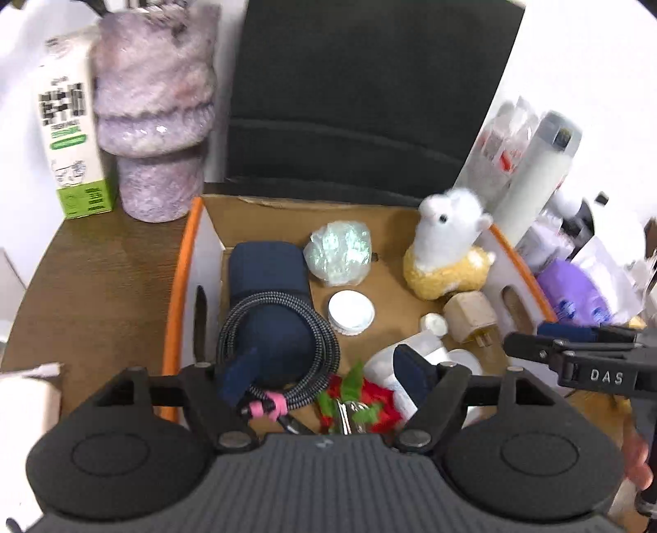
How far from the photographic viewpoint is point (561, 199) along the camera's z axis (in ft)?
1.43

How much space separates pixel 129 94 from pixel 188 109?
0.197 feet

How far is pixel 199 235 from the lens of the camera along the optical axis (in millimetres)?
229

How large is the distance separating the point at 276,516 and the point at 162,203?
0.33 m

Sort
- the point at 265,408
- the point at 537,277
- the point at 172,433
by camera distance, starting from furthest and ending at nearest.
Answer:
the point at 537,277 > the point at 265,408 > the point at 172,433

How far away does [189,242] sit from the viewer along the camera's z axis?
20.7 cm

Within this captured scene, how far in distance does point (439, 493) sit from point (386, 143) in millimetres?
299

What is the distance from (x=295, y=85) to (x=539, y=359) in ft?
0.93

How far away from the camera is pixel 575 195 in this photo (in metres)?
0.42

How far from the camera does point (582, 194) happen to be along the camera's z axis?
0.49m

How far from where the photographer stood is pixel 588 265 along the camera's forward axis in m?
0.31

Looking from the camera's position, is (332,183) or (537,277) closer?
(332,183)

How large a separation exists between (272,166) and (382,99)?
126 mm

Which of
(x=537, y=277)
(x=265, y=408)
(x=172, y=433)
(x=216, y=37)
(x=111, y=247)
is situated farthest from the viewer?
(x=537, y=277)

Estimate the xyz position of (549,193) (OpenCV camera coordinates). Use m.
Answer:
(0.302, -0.110, 0.323)

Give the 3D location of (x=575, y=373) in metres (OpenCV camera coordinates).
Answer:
(0.144, 0.057, 0.126)

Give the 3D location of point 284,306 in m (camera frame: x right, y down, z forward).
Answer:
(-0.031, 0.025, 0.231)

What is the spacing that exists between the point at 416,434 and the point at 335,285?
211 millimetres

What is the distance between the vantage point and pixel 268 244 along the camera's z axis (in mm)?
286

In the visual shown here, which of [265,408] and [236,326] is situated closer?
[265,408]

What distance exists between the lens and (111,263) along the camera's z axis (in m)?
0.26

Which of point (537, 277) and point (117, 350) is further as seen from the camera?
point (537, 277)

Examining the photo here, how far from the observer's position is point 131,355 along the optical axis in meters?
0.21
